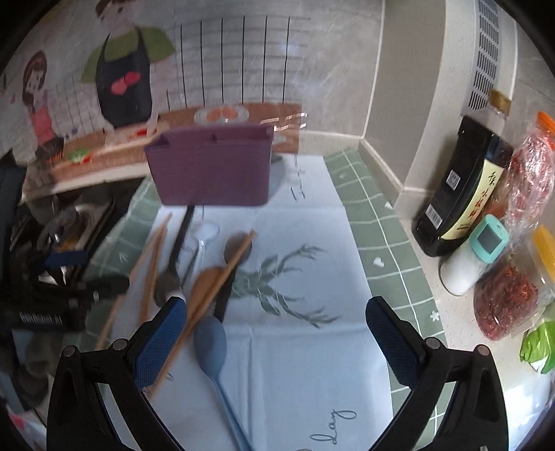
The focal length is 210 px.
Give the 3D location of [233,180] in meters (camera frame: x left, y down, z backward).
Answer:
(0.060, -0.077, -0.290)

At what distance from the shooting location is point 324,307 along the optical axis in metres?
0.213

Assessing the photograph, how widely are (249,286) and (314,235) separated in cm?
11.3

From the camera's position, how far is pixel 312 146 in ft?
1.408

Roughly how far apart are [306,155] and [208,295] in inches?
14.11

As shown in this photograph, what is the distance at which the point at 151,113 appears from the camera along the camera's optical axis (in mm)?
353

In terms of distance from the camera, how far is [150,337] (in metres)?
0.067

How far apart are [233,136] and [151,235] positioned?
7.75 inches

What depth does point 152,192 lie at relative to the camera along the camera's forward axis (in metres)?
0.332

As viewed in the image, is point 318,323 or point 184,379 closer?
point 184,379

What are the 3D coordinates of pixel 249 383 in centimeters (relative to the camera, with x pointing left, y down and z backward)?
(2.4, 13.3, -15.7)

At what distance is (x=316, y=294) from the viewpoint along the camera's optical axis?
0.225 metres

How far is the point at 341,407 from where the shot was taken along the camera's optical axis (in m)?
0.141

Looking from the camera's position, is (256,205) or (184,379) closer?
(184,379)

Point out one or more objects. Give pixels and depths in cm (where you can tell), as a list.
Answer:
- dark sauce bottle [461, 187]
- blue spoon [211, 347]: 16.3 cm

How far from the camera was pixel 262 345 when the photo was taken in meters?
0.184

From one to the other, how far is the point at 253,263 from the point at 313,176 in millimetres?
221
